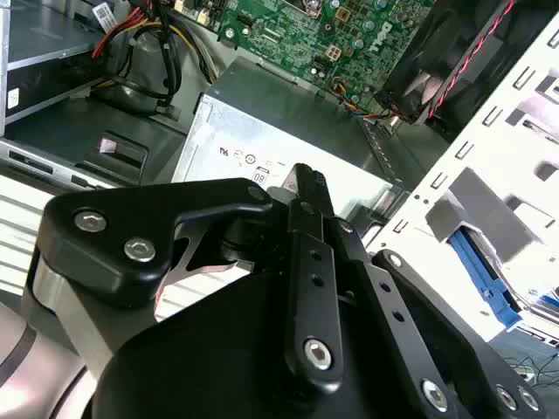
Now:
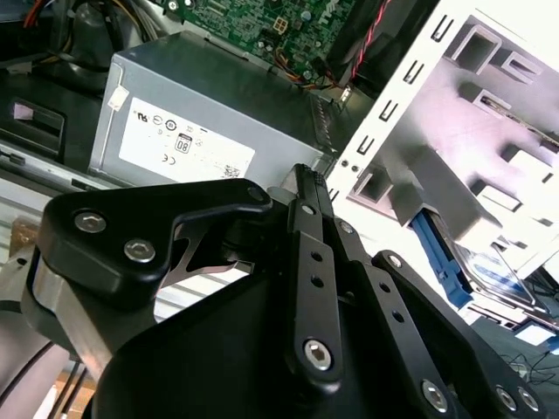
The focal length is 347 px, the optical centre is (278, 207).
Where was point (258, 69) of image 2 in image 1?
[308, 93]
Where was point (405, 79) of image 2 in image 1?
[484, 123]
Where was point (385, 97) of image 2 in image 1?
[463, 138]
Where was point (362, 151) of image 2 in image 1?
[435, 186]
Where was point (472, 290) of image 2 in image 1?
[519, 309]
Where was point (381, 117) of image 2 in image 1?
[456, 156]
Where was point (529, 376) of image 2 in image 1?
[537, 379]
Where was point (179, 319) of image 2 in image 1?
on the gripper
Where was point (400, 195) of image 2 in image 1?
[436, 211]
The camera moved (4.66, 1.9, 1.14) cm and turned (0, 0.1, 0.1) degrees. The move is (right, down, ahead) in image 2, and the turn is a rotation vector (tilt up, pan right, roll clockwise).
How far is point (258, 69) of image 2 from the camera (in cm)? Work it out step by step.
Match in image 1: (308, 93)
Lens distortion: small
Corrected for the turn = (308, 93) rotated by (0, -0.1, -0.1) degrees = (307, 93)
Disparity in x = 307 - 258 = 49 px
Pixels from centre = 307 - 278 = 29 px
Depth = (focal length × move right - pixels from centre × move ahead) / disparity = (347 × 4.66 - 29 × 1.14) / 49 = (1617.02 - 33.06) / 49 = 1583.96 / 49 = 32.3 cm
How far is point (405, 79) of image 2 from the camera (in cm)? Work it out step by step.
Match in image 1: (484, 123)
Lens distortion: small
Corrected for the turn = (484, 123) rotated by (0, -0.1, -0.1) degrees = (483, 123)
Disparity in x = 483 - 405 = 78 px
Pixels from centre = 483 - 278 = 205 px
Depth = (focal length × move right - pixels from centre × move ahead) / disparity = (347 × 4.66 - 205 × 1.14) / 78 = (1617.02 - 233.7) / 78 = 1383.32 / 78 = 17.7 cm
